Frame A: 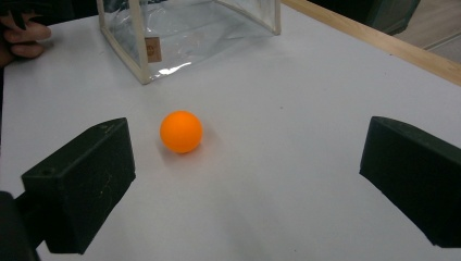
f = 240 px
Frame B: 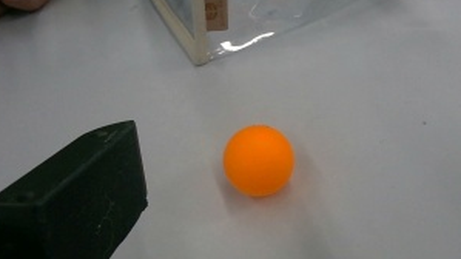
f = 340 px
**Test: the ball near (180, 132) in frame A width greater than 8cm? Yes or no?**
No.

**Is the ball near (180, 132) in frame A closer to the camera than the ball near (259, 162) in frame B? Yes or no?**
No.

